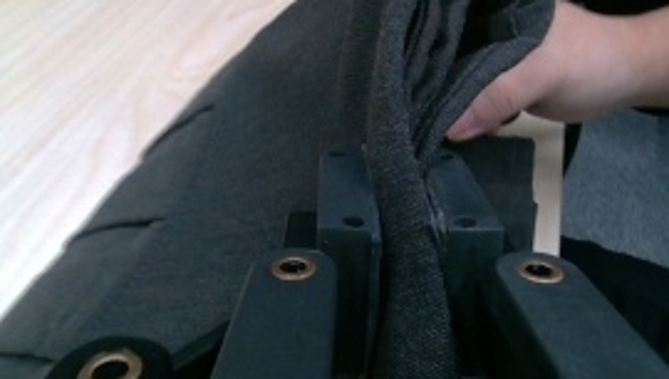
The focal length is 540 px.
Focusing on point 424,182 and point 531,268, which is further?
point 424,182

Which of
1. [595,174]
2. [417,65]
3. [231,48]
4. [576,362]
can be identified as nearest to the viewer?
[576,362]

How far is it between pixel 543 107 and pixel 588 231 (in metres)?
0.894

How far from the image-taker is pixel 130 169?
296 millimetres

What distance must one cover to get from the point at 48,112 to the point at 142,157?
7.0 cm

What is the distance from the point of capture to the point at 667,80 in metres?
0.267

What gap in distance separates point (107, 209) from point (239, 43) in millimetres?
165

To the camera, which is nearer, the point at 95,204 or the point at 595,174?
the point at 95,204

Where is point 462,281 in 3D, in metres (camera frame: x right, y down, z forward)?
(0.019, 0.014, 0.082)

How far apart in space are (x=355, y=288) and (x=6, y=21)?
1.295 feet

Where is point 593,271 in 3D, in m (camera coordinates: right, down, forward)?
(0.177, 0.056, 0.367)

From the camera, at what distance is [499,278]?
0.238 feet

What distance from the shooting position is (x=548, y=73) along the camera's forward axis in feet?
0.801

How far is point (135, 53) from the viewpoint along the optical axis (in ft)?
1.190

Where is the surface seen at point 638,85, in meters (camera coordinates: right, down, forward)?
(0.153, -0.053, 0.266)

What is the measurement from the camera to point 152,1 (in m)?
0.406

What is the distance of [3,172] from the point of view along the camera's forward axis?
288 millimetres

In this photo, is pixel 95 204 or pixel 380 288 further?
pixel 95 204

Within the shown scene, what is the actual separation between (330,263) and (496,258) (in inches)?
1.00

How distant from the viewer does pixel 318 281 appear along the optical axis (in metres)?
0.072

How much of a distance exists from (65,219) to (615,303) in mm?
334

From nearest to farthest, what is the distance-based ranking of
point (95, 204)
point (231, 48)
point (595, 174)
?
point (95, 204), point (231, 48), point (595, 174)

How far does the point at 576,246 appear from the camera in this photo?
15.36 inches
